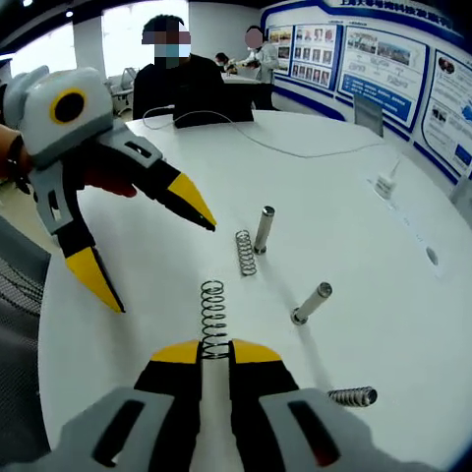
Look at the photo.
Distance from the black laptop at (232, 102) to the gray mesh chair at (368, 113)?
1643 millimetres
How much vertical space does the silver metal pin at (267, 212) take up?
57 millimetres
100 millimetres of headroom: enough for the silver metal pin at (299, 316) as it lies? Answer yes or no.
yes
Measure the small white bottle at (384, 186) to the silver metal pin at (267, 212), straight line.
317 millimetres
